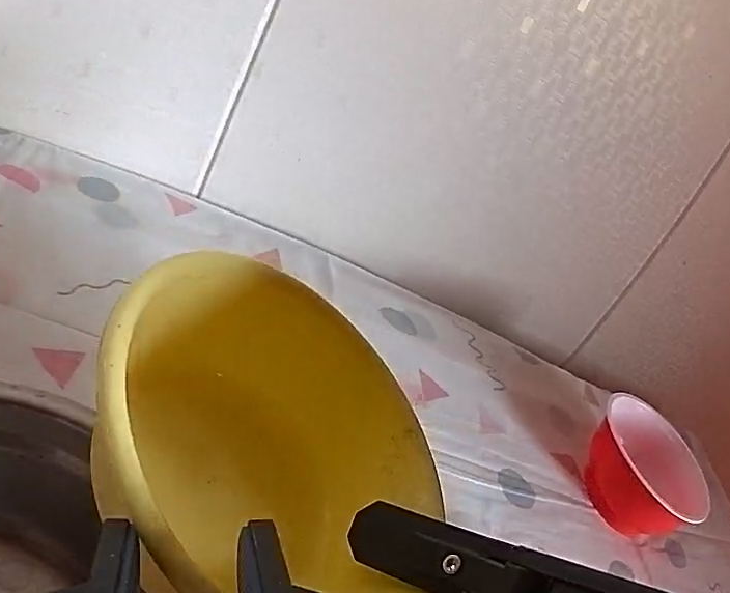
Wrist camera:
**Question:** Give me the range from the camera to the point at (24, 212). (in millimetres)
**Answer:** That's 344 millimetres.

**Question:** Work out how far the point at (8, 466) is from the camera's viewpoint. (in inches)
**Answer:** Estimated at 7.4 inches.

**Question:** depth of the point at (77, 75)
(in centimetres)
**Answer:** Around 39.2 centimetres.

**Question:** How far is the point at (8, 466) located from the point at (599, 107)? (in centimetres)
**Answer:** Estimated: 46.5 centimetres.

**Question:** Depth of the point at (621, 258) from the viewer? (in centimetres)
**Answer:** 55.5 centimetres or so.

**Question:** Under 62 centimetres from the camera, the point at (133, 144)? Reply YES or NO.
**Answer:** YES

